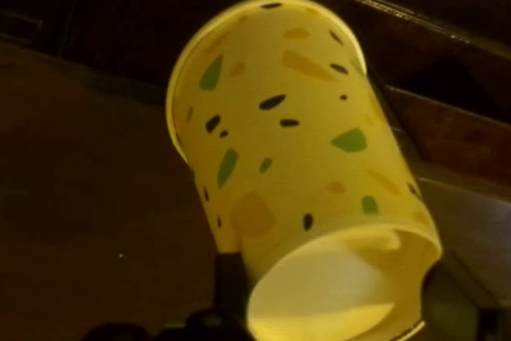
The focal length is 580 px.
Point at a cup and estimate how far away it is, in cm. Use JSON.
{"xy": [277, 120], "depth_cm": 17.0}
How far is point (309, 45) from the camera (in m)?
0.19
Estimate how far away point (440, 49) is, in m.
0.51
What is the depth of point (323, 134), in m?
0.16
